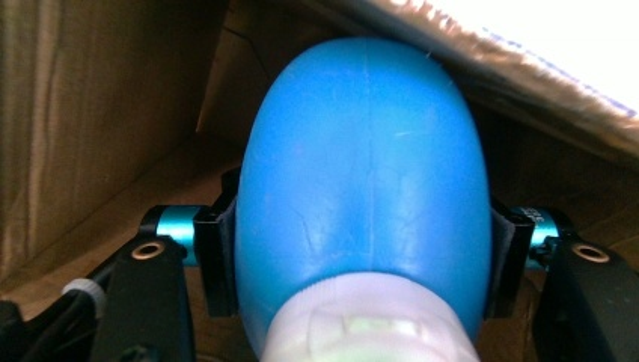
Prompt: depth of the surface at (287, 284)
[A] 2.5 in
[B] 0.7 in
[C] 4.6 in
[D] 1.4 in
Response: [A]

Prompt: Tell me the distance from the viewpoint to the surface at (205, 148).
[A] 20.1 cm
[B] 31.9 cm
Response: [A]

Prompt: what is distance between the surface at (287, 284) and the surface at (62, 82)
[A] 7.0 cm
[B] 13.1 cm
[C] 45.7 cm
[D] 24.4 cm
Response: [A]

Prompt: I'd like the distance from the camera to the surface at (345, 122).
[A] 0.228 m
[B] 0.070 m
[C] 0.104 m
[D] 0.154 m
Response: [B]

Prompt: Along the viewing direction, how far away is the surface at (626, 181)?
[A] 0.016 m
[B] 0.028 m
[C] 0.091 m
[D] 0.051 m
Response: [C]

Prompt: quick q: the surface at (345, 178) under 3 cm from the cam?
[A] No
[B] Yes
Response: [A]

